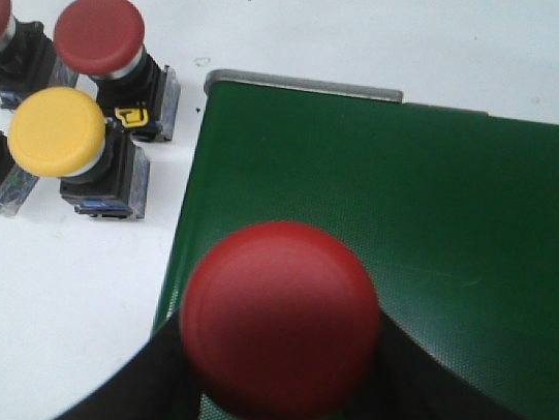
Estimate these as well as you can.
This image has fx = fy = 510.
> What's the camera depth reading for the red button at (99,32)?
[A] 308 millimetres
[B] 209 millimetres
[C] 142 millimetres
B
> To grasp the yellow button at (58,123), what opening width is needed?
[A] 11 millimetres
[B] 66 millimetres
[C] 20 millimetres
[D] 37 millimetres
D
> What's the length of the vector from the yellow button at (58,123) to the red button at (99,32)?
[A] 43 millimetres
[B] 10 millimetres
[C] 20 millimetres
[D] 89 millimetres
A
